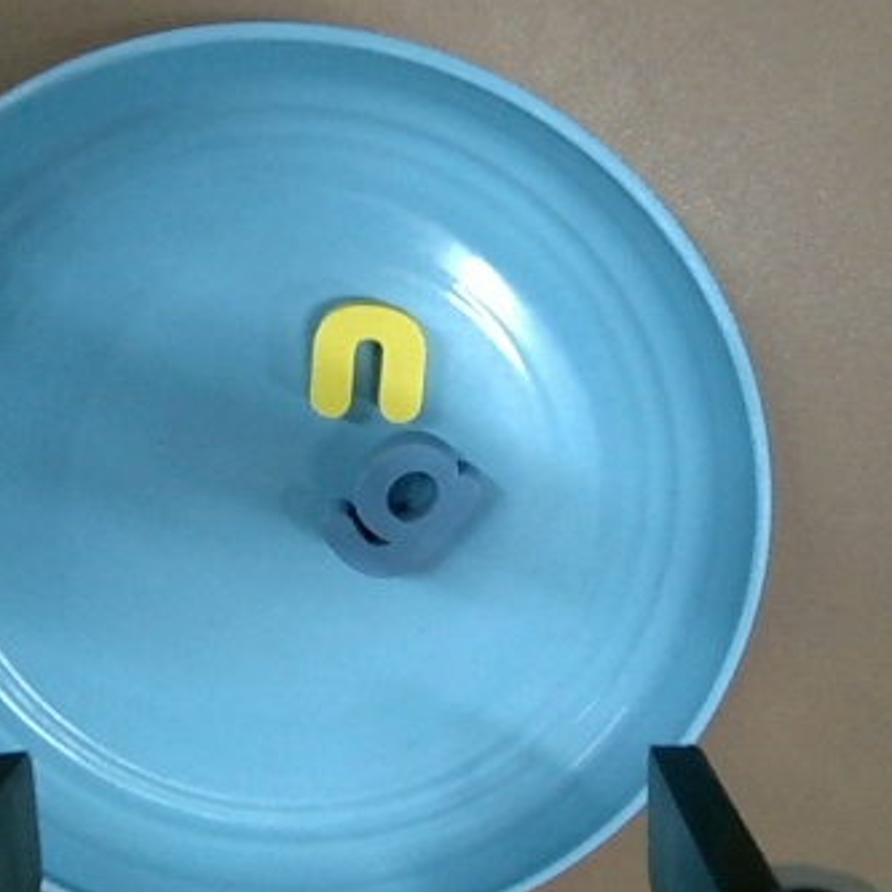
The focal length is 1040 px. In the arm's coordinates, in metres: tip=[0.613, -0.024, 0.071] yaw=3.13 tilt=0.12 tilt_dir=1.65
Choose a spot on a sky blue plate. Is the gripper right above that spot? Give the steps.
Sky blue plate: pixel (65, 472)
Spot straight below the gripper: (357, 583)
Error right in the picture ≈ -0.061 m
Error up in the picture ≈ 0.027 m
Picture right, in the arm's axes = (cos(yaw), sin(yaw)) = (cos(3.13), sin(3.13)) = (-1.000, 0.012)
Picture up, in the arm's axes = (-sin(yaw), cos(yaw)) = (-0.012, -1.000)
Move = error right × picture right + error up × picture up = -0.061 × (-1.000, 0.012) + 0.027 × (-0.012, -1.000) = (0.061, -0.028) m
Goal = tip + move = (0.613, -0.024) + (0.061, -0.028) = (0.674, -0.052) m
Length of the move = √(0.061² + (-0.028)²) = 0.067 m
Lined up (within 0.02 m)? 0.067 ≥ 0.02, so no
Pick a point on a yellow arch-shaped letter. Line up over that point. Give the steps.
Yellow arch-shaped letter: pixel (349, 325)
Spot straight below the gripper: (357, 583)
Error right in the picture ≈ 0.000 m
Error up in the picture ≈ 0.059 m
Picture right, in the arm's axes = (cos(yaw), sin(yaw)) = (cos(3.13), sin(3.13)) = (-1.000, 0.012)
Picture up, in the arm's axes = (-sin(yaw), cos(yaw)) = (-0.012, -1.000)
Move = error right × picture right + error up × picture up = 0.000 × (-1.000, 0.012) + 0.059 × (-0.012, -1.000) = (-0.001, -0.059) m
Goal = tip + move = (0.613, -0.024) + (-0.001, -0.059) = (0.612, -0.083) m
Length of the move = √((-0.001)² + (-0.059)²) = 0.059 m
Lined up to begin with (within 0.02 m)? 0.059 ≥ 0.02, so no
